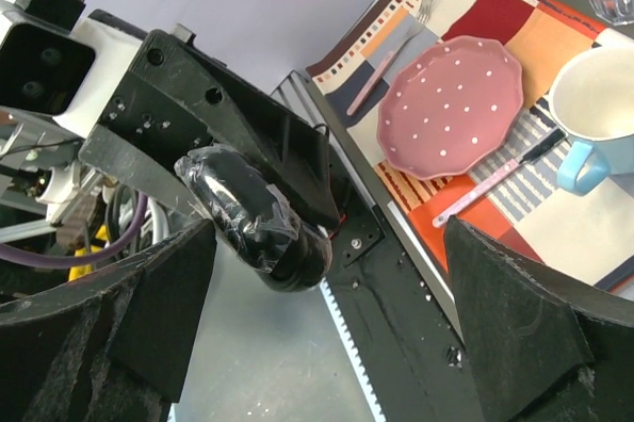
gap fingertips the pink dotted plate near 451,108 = 413 mm
